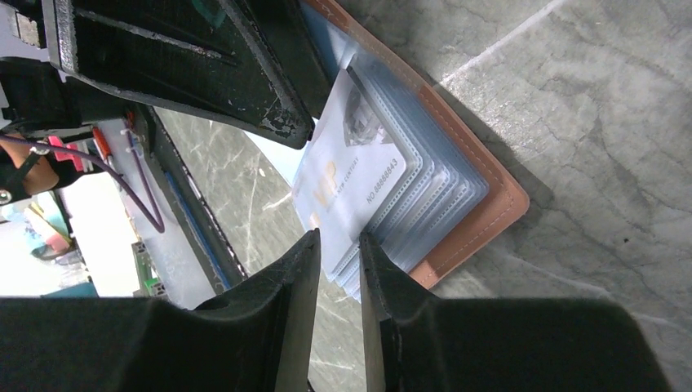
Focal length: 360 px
Question: Do you know how far the fingertips are from the card holder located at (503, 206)?
Answer: About 6.6 centimetres straight-line.

